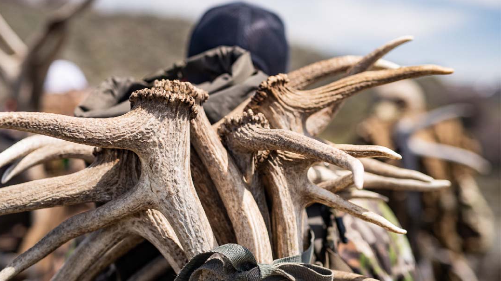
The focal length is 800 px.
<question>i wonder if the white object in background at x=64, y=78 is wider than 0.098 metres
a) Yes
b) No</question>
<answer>a</answer>
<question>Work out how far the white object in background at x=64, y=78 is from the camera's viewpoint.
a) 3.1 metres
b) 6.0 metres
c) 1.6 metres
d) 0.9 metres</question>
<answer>a</answer>
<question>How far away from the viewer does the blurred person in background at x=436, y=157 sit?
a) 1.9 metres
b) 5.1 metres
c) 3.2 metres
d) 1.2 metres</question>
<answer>c</answer>
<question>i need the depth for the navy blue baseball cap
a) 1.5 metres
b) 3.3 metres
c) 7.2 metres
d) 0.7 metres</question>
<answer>a</answer>
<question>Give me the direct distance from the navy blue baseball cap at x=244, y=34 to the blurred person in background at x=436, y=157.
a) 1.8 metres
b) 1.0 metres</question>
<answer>a</answer>
